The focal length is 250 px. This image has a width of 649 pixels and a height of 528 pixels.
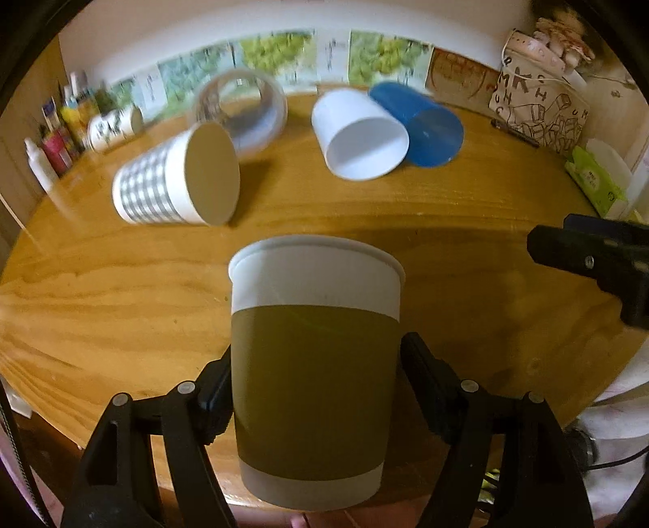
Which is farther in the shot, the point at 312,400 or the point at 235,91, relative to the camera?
the point at 235,91

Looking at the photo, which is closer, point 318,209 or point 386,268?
point 386,268

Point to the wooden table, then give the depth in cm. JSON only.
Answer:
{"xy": [446, 251], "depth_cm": 15.7}

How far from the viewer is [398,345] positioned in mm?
88

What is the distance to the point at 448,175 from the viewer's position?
8.07 inches

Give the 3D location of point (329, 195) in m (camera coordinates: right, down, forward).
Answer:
(0.004, -0.057, 0.181)

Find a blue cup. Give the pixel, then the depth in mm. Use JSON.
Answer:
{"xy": [421, 126], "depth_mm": 170}

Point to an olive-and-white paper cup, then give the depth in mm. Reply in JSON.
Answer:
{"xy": [314, 366], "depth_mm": 64}

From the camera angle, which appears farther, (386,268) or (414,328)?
(414,328)

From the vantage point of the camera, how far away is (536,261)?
3.48 inches

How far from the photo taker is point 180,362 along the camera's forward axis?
0.115m

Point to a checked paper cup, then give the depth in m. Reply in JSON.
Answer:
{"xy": [174, 183], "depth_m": 0.113}

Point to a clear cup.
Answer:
(244, 109)

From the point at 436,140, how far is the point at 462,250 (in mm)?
105

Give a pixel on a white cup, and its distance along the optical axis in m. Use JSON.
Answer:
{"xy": [357, 134], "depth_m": 0.157}

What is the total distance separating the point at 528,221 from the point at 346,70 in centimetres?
39.3

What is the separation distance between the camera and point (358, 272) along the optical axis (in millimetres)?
72

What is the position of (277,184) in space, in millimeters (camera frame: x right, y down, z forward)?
(-38, -69, 188)

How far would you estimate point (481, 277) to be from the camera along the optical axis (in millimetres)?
147

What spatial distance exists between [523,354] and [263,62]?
532 mm

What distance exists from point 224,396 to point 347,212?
14.0 cm

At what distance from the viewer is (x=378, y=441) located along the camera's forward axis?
0.068 meters

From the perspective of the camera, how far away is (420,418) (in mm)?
104
